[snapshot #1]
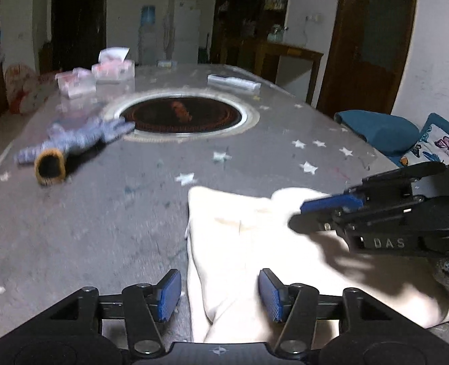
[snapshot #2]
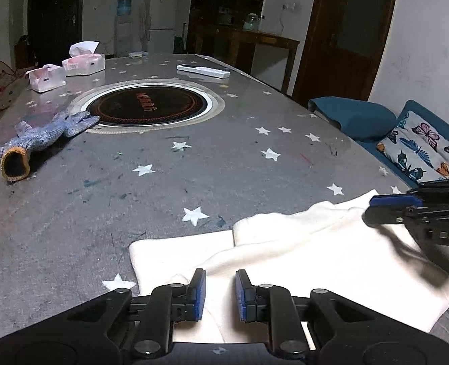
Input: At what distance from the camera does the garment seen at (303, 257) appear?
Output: around 0.178 m
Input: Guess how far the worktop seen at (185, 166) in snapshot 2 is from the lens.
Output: around 0.283 m
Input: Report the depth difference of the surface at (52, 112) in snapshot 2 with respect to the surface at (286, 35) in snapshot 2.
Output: around -1.924 m
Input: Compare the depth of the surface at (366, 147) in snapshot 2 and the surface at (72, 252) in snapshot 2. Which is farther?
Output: the surface at (366, 147) in snapshot 2
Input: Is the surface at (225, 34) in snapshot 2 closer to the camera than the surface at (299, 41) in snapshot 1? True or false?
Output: true
